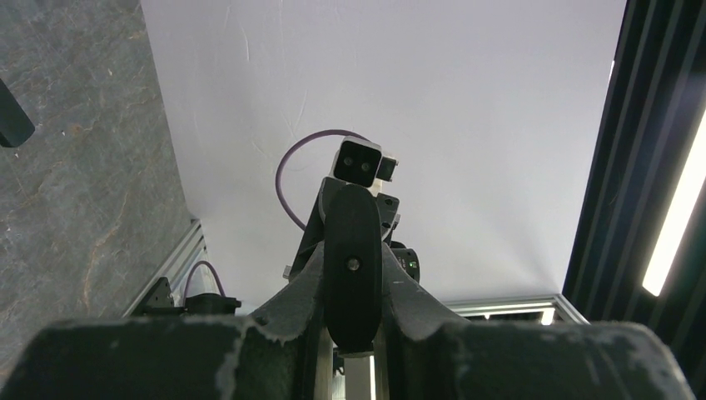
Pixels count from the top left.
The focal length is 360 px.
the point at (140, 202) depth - 59 cm.
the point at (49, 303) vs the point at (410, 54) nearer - The point at (49, 303).
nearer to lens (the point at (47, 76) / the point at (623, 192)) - The point at (47, 76).
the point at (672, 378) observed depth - 3 cm.
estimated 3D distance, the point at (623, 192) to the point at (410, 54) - 213 cm.
